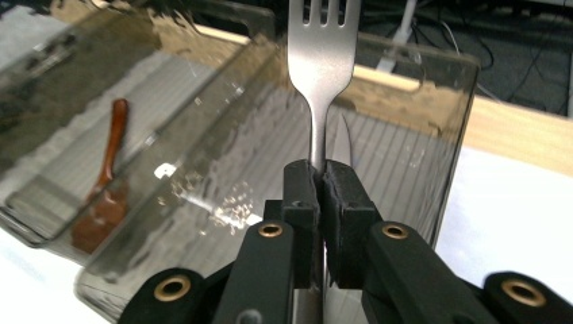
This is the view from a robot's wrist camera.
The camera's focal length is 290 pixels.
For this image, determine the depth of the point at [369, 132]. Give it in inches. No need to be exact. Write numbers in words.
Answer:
eleven inches
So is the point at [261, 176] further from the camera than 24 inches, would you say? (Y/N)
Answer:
N
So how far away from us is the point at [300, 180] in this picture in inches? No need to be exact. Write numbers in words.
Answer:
three inches
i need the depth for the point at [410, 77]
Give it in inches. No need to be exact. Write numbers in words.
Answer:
ten inches
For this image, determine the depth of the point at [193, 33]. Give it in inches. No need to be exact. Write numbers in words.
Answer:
fourteen inches
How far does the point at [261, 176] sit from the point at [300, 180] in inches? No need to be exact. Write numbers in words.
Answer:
seven inches
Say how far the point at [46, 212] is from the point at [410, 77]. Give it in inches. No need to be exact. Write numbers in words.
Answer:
thirteen inches
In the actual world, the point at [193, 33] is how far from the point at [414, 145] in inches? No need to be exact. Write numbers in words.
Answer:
eleven inches
